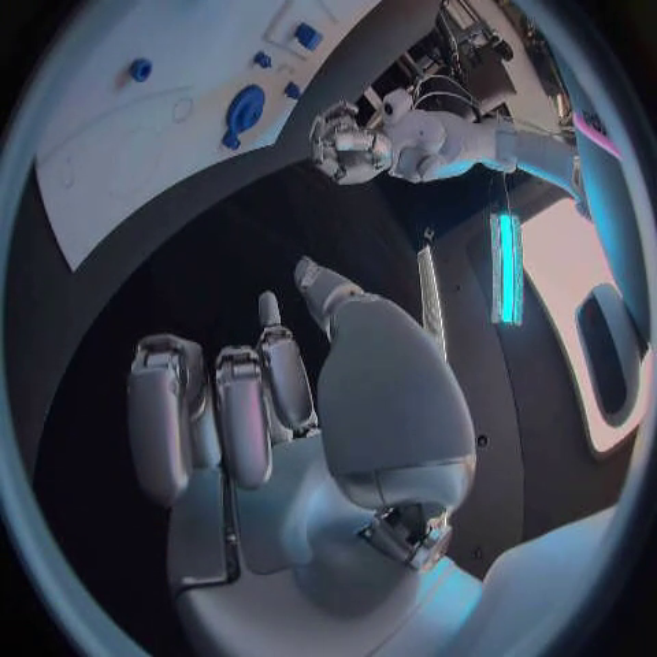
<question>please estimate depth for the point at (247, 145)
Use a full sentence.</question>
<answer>The depth of the point at (247, 145) is 0.241 m.</answer>
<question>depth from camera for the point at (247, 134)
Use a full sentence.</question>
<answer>From the viewpoint of this photo, the point at (247, 134) is 0.217 m away.</answer>
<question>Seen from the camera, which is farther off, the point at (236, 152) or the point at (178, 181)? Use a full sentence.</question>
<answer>From the camera's viewpoint, the farther of the point at (236, 152) and the point at (178, 181) is the point at (236, 152).</answer>
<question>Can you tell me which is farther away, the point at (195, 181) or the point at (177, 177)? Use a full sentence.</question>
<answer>Seen from the camera, of the point at (195, 181) and the point at (177, 177) the further one is the point at (195, 181).</answer>
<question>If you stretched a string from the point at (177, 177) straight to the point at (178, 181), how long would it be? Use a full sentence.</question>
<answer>Going straight from the point at (177, 177) to the point at (178, 181) covers 0.007 m.</answer>
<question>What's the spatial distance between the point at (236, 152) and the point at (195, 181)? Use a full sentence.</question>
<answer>The distance of the point at (236, 152) from the point at (195, 181) is about 0.077 m.</answer>
